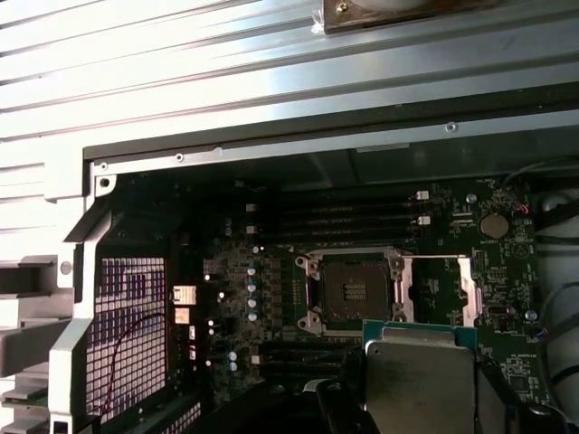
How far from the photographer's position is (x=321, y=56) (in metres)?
0.326

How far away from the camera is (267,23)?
0.334 m

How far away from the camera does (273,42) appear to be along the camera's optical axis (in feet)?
1.090

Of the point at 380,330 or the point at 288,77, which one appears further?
the point at 288,77

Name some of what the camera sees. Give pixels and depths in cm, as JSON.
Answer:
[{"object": "cpu", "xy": [419, 380], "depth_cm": 14.4}]

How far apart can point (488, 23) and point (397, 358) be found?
307 millimetres

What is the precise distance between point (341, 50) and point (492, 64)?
132 millimetres

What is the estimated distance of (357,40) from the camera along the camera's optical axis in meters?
0.323

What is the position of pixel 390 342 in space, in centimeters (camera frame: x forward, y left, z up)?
(15.4, -4.3, -5.2)

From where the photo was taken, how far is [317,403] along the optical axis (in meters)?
0.117

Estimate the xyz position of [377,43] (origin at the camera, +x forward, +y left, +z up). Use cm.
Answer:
(32.0, -8.0, 16.1)

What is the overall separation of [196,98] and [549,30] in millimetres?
313

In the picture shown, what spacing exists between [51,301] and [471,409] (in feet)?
1.247

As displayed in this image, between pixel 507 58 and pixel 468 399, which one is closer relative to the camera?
pixel 468 399

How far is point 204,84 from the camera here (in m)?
0.336

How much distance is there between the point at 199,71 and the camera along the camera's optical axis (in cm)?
33.7

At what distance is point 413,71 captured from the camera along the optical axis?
0.315 metres
